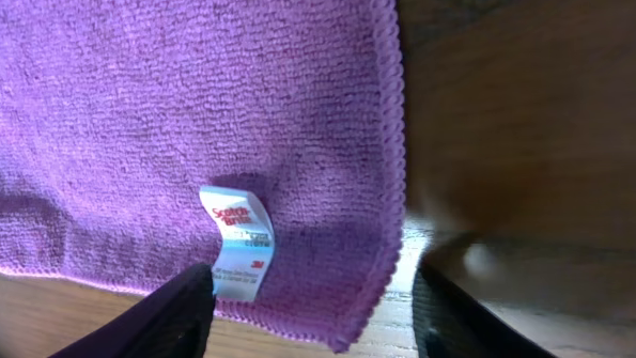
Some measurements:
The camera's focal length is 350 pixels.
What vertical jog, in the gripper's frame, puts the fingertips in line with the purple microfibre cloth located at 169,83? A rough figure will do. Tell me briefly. Move the gripper 5 cm up.
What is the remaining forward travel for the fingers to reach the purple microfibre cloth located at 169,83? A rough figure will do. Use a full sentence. Counting only the direction the gripper points, the purple microfibre cloth located at 169,83 is ahead of the jaw tips by 3 cm.
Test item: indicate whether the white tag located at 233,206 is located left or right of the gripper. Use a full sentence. Compared with the jaws, the white tag located at 233,206 is off to the left.
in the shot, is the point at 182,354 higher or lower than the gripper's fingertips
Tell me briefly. In the shot, the point at 182,354 appears lower than the gripper's fingertips.
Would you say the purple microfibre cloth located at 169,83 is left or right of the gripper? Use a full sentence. In the photo, the purple microfibre cloth located at 169,83 is found to the left of the gripper.
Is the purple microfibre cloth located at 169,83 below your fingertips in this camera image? No.
